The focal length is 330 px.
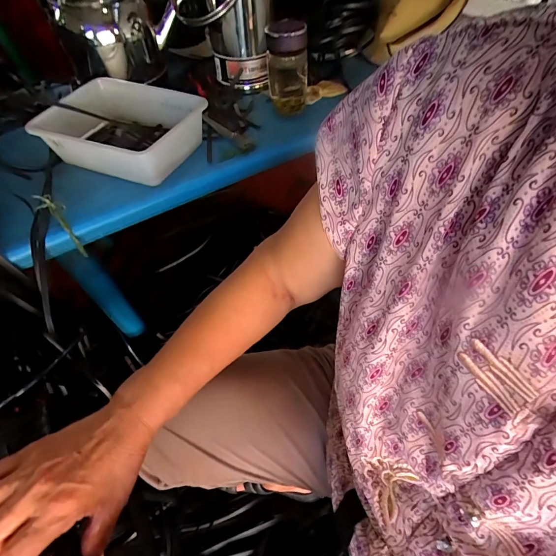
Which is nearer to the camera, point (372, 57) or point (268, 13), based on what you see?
point (268, 13)

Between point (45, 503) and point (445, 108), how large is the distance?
1.248 ft

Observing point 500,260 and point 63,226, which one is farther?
point 63,226

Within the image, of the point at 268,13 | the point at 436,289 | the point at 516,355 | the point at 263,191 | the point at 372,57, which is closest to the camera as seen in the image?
the point at 516,355

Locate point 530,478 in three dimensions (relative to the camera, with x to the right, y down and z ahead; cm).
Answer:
(12.6, 10.0, 16.5)

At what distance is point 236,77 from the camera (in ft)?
2.485

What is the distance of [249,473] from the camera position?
0.423 metres

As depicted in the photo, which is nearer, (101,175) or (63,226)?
(63,226)

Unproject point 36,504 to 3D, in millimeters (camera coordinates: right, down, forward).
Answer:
(-184, 172, 252)

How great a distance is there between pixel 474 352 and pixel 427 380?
0.057 meters

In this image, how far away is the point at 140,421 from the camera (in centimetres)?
31.2

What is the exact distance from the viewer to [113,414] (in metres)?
0.307

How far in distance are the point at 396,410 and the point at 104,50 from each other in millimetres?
927

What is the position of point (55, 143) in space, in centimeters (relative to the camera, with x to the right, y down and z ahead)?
(-40.5, -24.5, 60.6)

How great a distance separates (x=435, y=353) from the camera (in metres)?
0.217

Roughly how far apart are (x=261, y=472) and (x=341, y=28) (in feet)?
3.344

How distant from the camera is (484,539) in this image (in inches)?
7.86

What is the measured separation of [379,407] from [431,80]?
22.4 cm

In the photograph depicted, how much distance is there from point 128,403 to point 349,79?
2.876ft

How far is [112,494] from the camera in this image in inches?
11.20

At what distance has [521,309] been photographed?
6.25 inches

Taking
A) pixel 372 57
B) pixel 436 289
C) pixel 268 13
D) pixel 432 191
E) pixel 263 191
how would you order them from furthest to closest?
pixel 263 191, pixel 372 57, pixel 268 13, pixel 436 289, pixel 432 191

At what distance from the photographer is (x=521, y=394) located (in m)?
0.166
